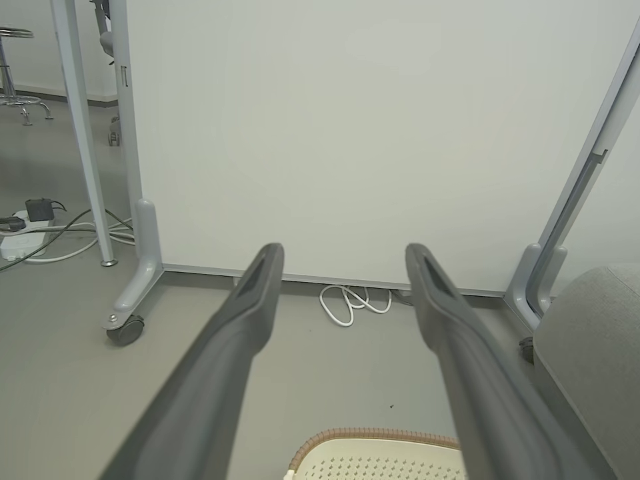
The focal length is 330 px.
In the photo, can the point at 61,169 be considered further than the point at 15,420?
Yes

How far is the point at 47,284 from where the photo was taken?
0.831 metres

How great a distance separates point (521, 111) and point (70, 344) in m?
1.031

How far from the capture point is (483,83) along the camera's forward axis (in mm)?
605

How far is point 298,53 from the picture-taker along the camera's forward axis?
1.945 ft

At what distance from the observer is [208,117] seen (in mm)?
653

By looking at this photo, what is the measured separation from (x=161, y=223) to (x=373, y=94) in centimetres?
54.2

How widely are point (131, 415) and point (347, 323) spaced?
1.501 ft

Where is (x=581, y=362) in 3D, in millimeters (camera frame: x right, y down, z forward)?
(443, 210, 506)

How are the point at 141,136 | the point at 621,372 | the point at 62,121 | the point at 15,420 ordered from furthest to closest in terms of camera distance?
the point at 62,121 > the point at 141,136 > the point at 15,420 > the point at 621,372

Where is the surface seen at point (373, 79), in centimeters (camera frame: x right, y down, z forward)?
(10.3, -31.0, 61.0)

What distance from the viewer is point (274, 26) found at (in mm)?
572

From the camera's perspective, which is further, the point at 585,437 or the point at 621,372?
the point at 585,437

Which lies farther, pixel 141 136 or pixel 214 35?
pixel 141 136

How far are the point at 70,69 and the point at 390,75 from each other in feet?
2.244

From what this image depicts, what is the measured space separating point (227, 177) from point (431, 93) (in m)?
0.453

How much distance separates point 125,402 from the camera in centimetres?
59.5

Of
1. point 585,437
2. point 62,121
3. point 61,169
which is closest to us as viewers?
point 585,437

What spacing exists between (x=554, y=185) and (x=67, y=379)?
1077 millimetres

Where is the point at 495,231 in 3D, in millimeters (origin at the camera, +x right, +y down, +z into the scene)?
(438, -21, 771)

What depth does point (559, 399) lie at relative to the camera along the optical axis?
1.812 feet

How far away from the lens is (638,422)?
15.43 inches

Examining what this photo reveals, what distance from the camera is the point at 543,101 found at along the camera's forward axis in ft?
2.026
